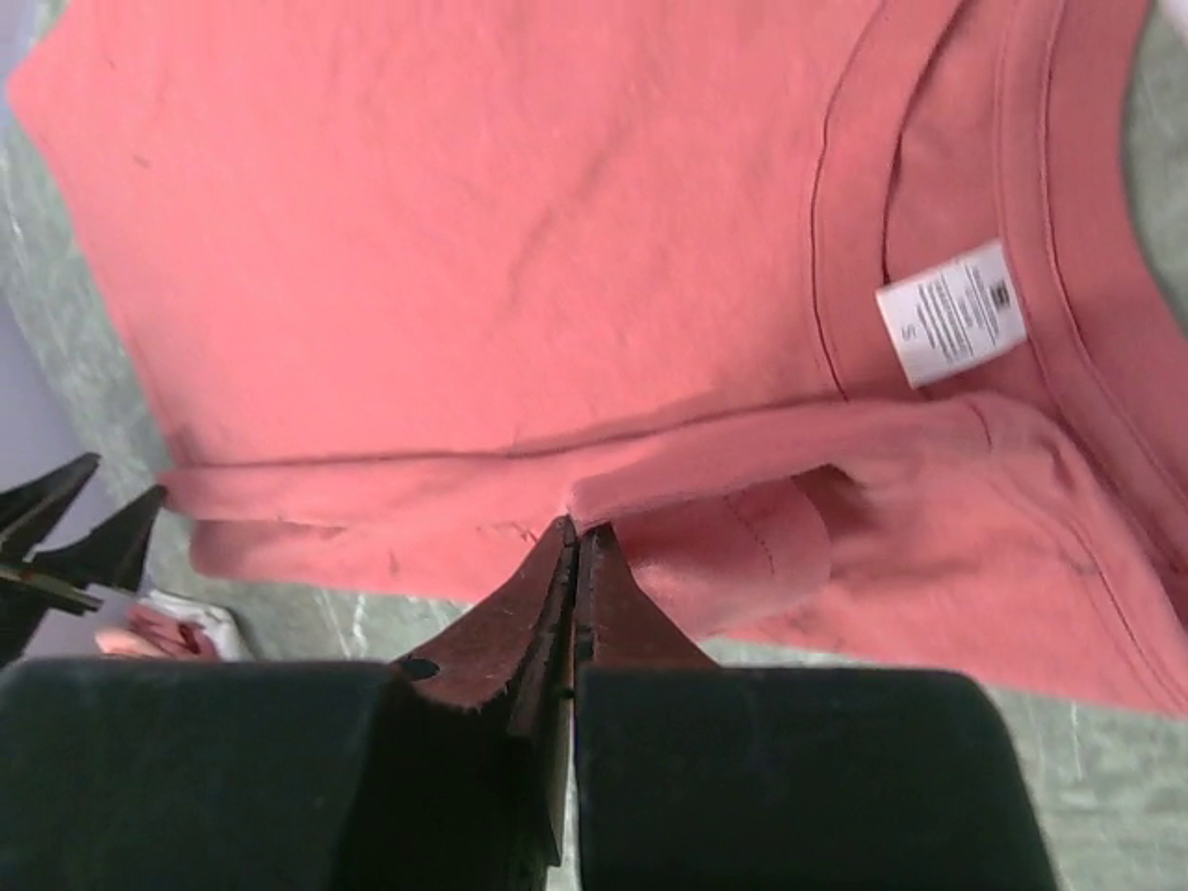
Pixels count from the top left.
Operator: What is the 3D position of the small white label relative to the camera, given as x, y, z in millimetres with axes x right, y down, z forward?
Robot: (85, -31, 181)
